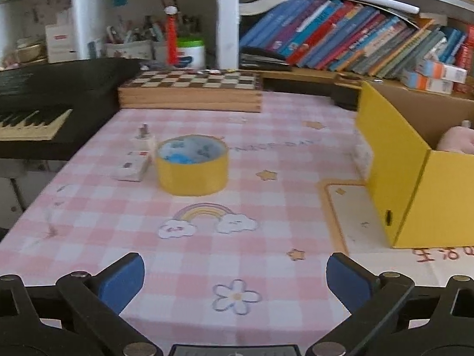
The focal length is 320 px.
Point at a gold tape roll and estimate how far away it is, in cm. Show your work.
Position in the image: (201, 178)
Edge pixels: (156, 165), (227, 165)
Size in pixels = 227 - 156 = 71 px
True size ≈ 8.6 cm
Distance = focal length × true size / size in pixels = 320 × 8.6 / 71 = 38.8 cm
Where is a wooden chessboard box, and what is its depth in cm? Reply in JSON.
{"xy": [237, 91], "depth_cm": 59.2}
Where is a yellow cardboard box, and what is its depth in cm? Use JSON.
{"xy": [431, 198], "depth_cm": 26.7}
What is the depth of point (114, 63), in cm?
71.1
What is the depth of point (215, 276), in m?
0.282
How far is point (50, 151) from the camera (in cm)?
50.0
